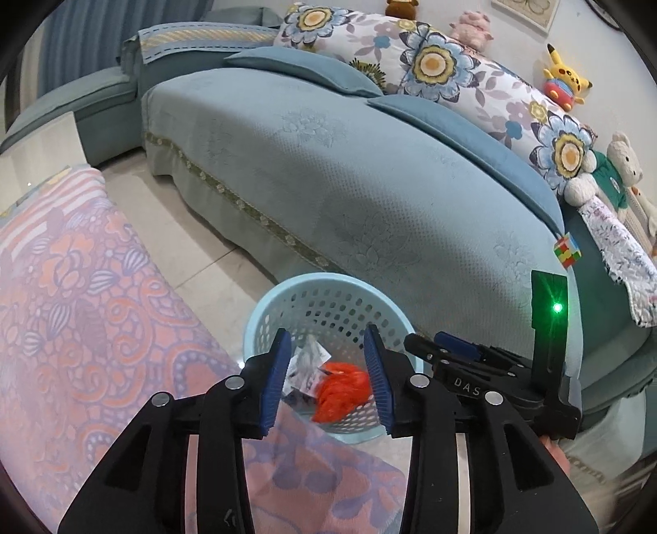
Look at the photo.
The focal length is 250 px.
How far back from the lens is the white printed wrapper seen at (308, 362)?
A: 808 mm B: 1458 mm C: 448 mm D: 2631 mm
C

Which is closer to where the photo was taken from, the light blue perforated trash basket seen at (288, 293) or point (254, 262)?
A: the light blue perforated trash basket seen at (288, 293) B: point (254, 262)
A

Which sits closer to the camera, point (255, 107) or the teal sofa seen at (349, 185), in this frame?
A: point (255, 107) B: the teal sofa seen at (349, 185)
B

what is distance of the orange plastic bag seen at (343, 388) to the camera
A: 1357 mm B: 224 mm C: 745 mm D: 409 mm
D

